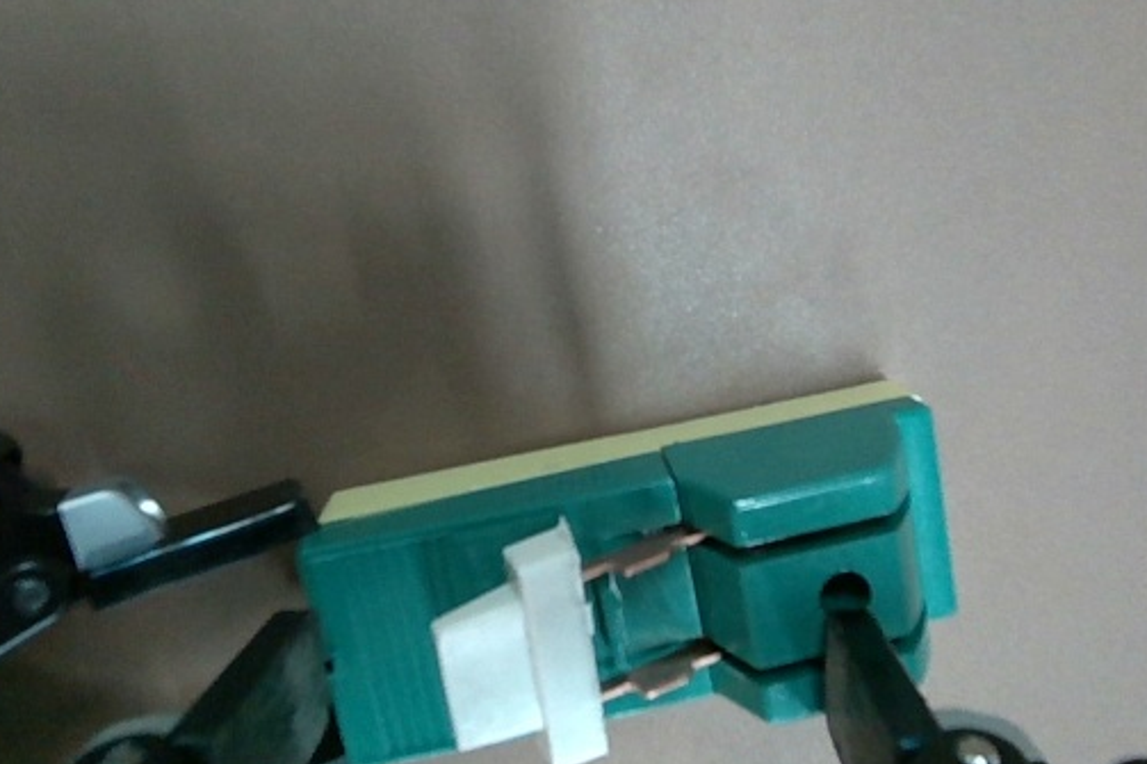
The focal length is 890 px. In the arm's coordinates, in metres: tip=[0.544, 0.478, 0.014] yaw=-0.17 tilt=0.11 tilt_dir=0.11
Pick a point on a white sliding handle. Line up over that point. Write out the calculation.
White sliding handle: pixel (534, 648)
Going straight down, the gripper lands at: (570, 641)
Error right in the image ~ -0.006 m
Error up in the image ~ 0.009 m
Image right, in the arm's axes = (cos(yaw), sin(yaw)) = (cos(-0.17), sin(-0.17)) = (0.986, -0.169)
Image up, in the arm's axes = (-sin(yaw), cos(yaw)) = (0.169, 0.986)
Move = error right * image right + error up * image up = -0.006 * (0.986, -0.169) + 0.009 * (0.169, 0.986) = (-0.004, 0.010) m
New position = tip + move = (0.544, 0.478) + (-0.004, 0.010) = (0.540, 0.488) m
Length of the move = sqrt((-0.004)**2 + 0.010**2) = 0.011 m
Lined up before moving (within 0.02 m)? 0.011 < 0.02, so yes
